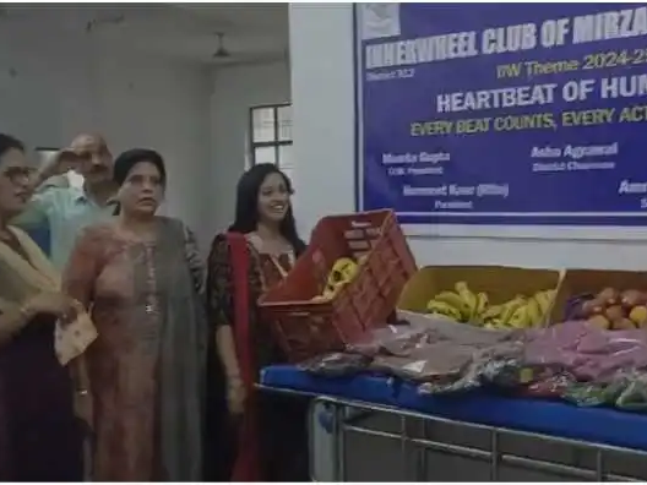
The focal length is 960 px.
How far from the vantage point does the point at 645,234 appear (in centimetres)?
183

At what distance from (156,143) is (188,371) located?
0.49 meters

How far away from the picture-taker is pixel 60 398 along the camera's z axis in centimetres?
199

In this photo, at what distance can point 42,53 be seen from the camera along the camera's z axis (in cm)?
195

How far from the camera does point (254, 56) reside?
1951 mm

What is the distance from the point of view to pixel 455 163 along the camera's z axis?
199 centimetres

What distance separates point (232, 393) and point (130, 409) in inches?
8.5

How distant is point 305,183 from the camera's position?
2067 mm

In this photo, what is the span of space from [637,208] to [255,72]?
0.81 meters

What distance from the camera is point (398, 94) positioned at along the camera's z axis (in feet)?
6.66

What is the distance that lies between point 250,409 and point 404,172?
614 mm

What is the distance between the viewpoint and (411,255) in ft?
6.77

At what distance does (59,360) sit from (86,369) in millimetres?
58

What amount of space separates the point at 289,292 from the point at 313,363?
0.18 m

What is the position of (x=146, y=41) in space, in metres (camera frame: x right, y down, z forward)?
(-0.36, -0.41, 1.96)

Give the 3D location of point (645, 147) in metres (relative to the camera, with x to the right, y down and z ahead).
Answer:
(0.61, -0.18, 1.80)

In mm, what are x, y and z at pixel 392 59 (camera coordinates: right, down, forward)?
(147, -390, 2029)

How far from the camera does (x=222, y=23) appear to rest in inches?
77.0
